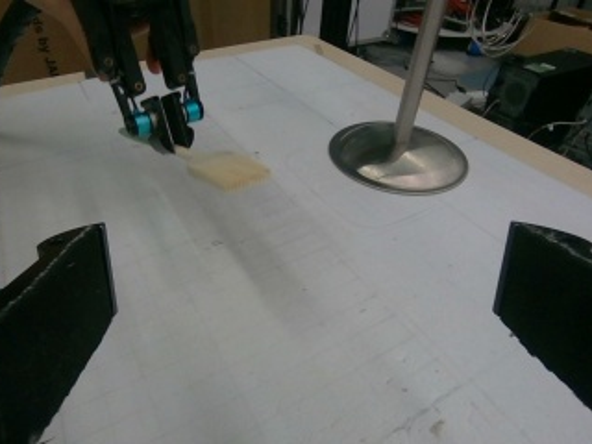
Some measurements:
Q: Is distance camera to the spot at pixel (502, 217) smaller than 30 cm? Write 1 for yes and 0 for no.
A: 0
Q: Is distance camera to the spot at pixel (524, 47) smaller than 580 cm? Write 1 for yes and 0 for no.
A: 1
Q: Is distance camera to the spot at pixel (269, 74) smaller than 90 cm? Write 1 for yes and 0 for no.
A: 1
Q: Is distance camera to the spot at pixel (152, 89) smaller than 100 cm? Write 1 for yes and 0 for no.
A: 1
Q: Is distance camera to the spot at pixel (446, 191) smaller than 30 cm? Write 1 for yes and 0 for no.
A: 0
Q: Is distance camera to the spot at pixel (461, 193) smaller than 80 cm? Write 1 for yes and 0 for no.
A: 1
